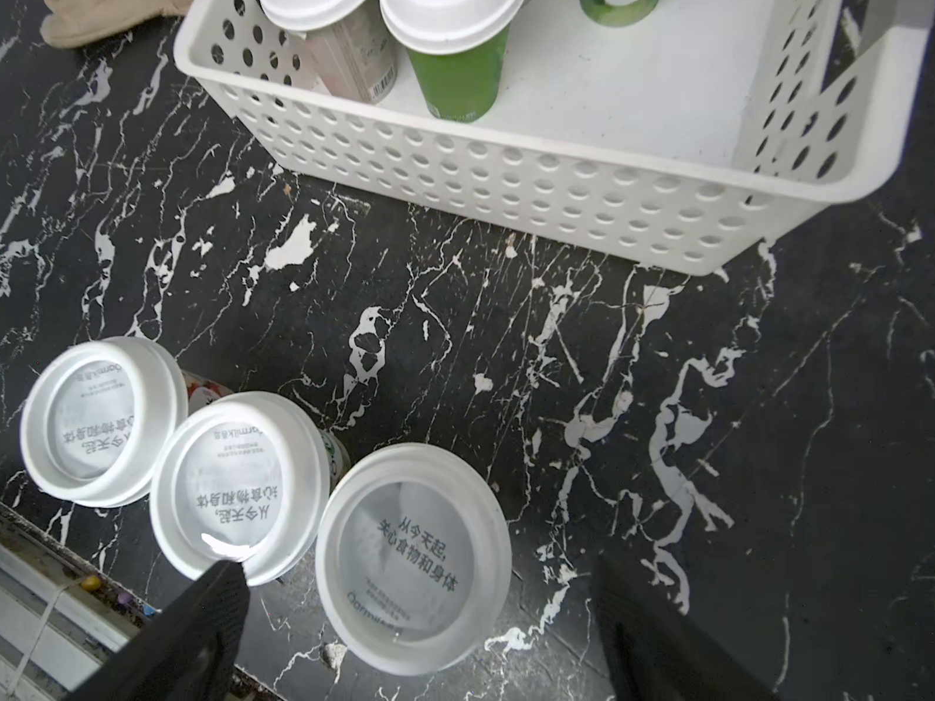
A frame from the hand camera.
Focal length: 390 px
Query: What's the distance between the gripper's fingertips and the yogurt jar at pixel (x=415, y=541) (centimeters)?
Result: Roughly 5.4 cm
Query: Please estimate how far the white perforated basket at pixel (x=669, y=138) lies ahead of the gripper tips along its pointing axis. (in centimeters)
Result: Roughly 18.8 cm
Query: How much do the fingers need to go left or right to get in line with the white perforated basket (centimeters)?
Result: Right 13.8 cm
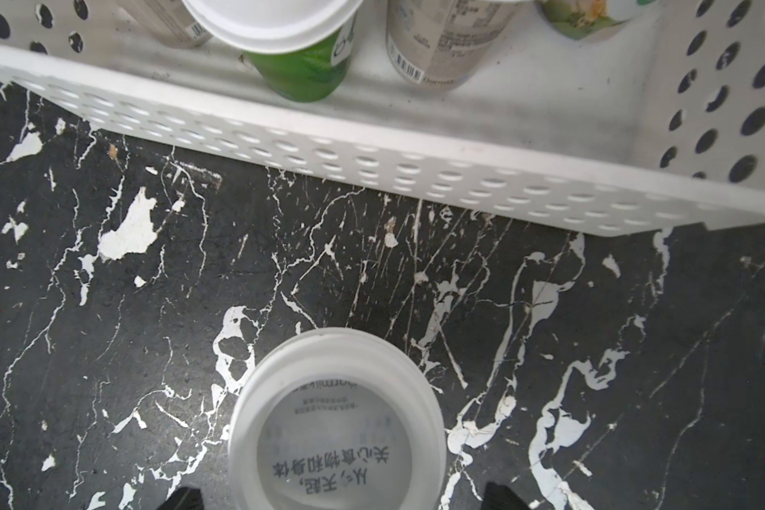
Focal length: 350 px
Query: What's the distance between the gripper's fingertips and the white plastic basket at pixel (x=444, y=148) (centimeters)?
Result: Roughly 9.4 cm
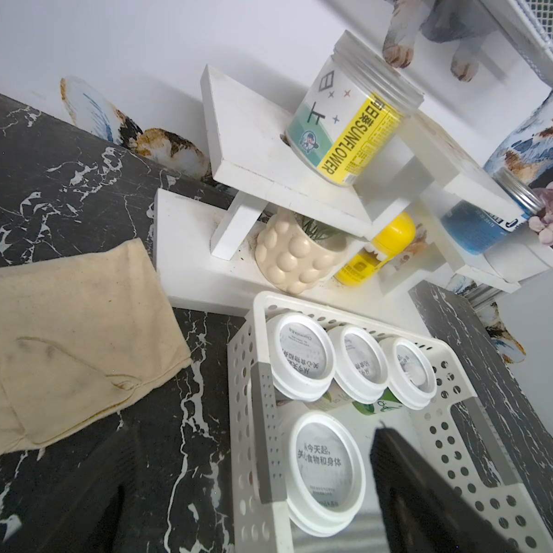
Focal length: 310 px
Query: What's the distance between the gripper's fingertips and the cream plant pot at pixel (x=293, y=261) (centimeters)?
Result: Roughly 26.8 cm
